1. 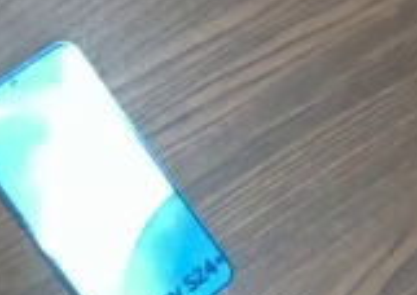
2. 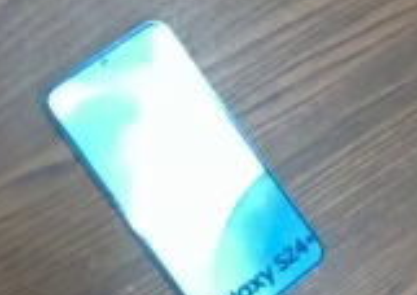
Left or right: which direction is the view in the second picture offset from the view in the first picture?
left

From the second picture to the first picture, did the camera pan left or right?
right

